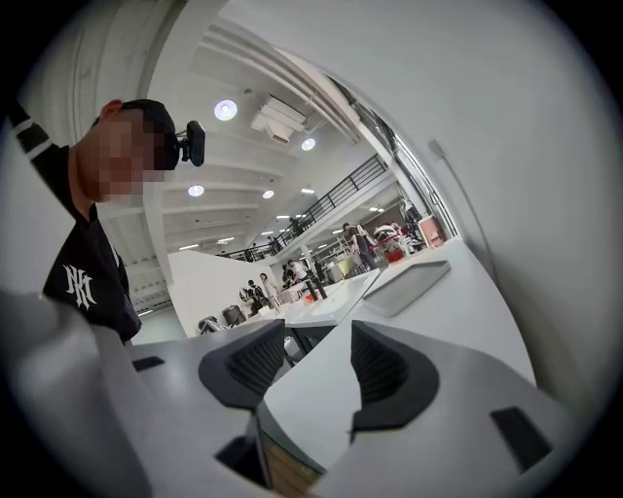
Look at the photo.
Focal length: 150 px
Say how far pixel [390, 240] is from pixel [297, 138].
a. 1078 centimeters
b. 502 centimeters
b.
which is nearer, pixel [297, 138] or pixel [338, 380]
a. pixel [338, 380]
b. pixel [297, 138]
a.
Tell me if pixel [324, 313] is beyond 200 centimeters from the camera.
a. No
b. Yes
a.
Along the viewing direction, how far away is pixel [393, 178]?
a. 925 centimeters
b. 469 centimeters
b.
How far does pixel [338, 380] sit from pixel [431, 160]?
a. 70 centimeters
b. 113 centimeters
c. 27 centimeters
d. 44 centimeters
b.
